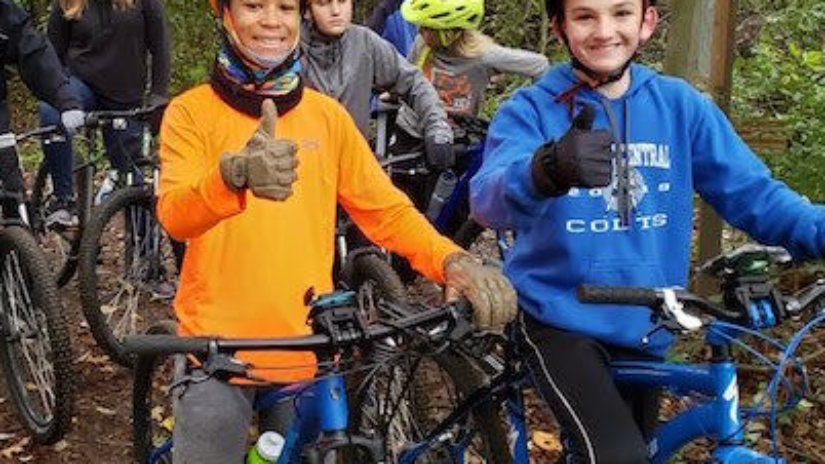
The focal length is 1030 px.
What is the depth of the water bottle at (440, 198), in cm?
659.0
